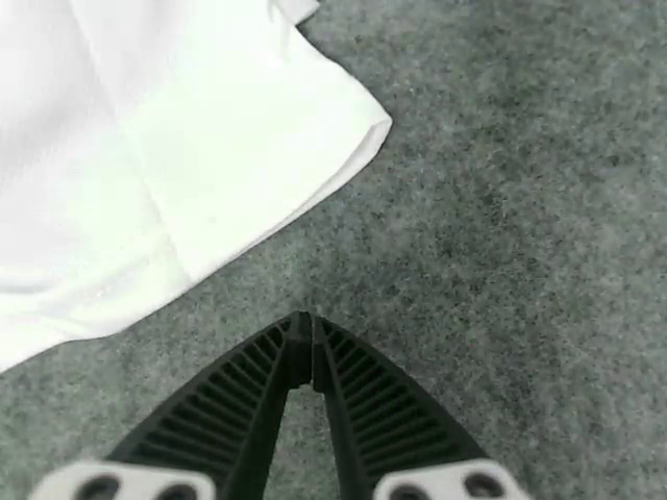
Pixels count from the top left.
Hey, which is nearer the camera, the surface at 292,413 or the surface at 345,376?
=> surface at 345,376
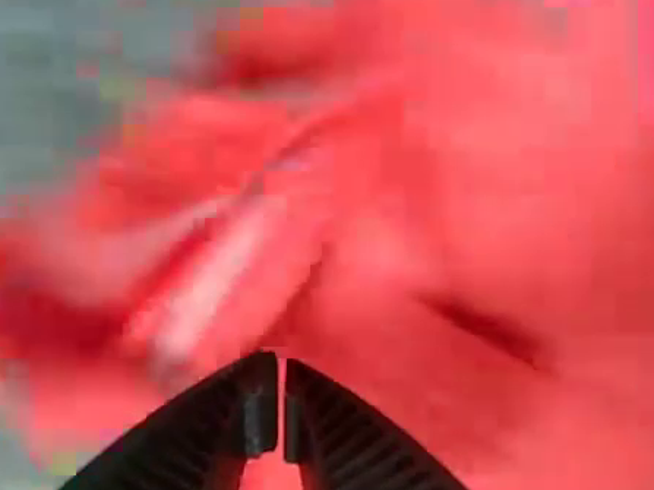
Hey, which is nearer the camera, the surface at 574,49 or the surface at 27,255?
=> surface at 574,49
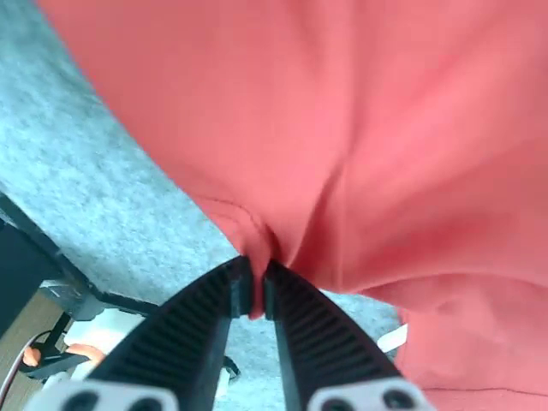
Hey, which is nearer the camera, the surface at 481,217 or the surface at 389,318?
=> surface at 481,217
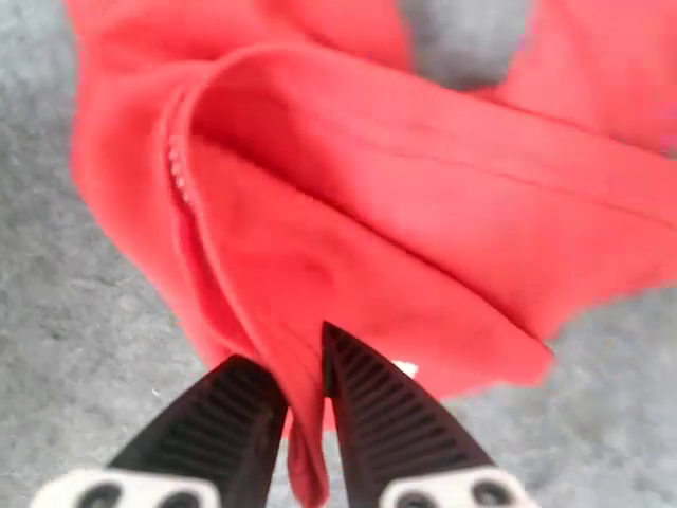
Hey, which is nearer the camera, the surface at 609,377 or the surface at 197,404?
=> surface at 197,404
